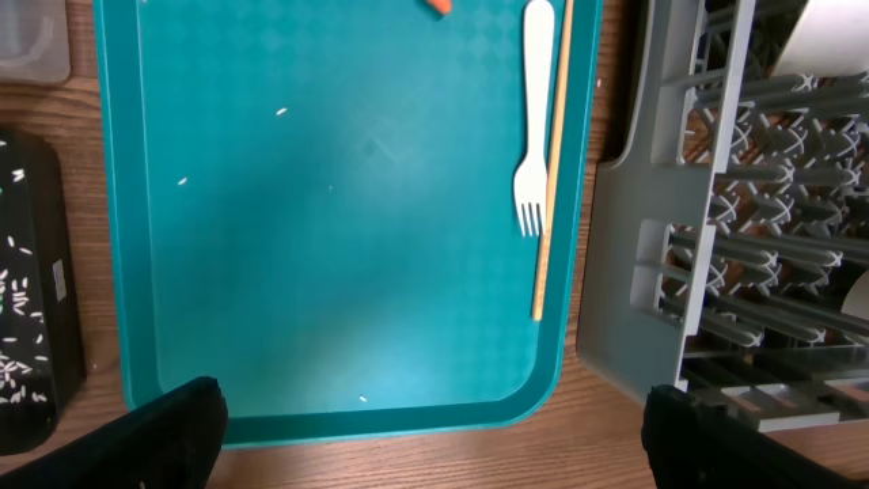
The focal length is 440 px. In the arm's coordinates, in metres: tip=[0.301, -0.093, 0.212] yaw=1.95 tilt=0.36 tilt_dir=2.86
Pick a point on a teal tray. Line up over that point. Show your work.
Teal tray: at (323, 257)
Going straight down, the gripper lands at: (362, 241)
Gap right in the picture ≈ -0.027 m
Gap up in the picture ≈ -0.010 m
Picture right, in the arm's axes = (cos(yaw), sin(yaw)) = (cos(1.95), sin(1.95)) = (-0.370, 0.929)
Picture up, in the arm's axes = (-sin(yaw), cos(yaw)) = (-0.929, -0.370)
Move = gap right × picture right + gap up × picture up = -0.027 × (-0.370, 0.929) + (-0.010) × (-0.929, -0.370) = (0.019, -0.021) m
New position = tip + move = (0.301, -0.093) + (0.019, -0.021) = (0.320, -0.114) m
Distance to move = √(0.019² + (-0.021)²) = 0.028 m
Lined up before moving (within 0.02 m)? 0.028 ≥ 0.02, so no
